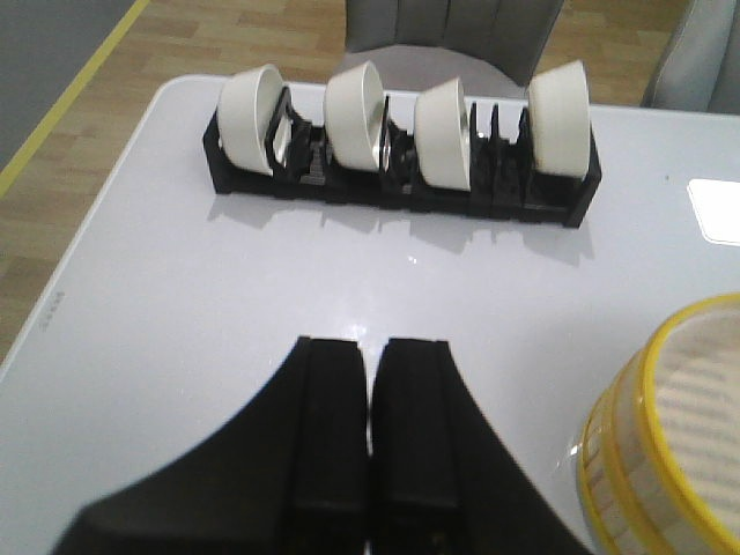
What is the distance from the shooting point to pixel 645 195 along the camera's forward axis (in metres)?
0.65

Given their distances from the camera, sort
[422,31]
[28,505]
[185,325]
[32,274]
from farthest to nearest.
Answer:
[32,274] → [422,31] → [185,325] → [28,505]

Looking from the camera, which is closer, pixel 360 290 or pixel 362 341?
pixel 362 341

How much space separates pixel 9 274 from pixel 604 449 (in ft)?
5.31

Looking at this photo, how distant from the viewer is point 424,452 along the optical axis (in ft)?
0.27

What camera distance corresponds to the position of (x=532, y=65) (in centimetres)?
125.3

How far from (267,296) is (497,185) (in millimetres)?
275

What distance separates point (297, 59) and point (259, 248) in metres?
1.79

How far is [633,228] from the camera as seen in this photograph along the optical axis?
2.011 ft

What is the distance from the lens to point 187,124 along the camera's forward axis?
70.4 cm

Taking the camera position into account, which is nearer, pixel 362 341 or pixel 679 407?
pixel 679 407

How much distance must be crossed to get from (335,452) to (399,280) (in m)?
0.48

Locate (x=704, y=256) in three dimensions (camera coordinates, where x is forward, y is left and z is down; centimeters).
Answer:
(58.9, -34.4, 0.4)

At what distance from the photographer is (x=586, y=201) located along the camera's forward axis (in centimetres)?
58.1

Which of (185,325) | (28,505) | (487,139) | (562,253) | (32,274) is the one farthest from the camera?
(32,274)

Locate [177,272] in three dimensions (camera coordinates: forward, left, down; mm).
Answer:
(561, 191, 20)

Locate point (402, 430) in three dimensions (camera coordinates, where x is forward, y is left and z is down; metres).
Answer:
(0.087, -0.005, 0.027)

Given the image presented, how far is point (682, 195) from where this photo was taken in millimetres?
647

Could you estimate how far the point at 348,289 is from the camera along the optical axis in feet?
1.81

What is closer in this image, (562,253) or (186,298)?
(186,298)

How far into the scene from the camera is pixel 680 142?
705 mm

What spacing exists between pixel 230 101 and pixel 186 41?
1943 millimetres

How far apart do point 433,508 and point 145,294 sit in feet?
1.71
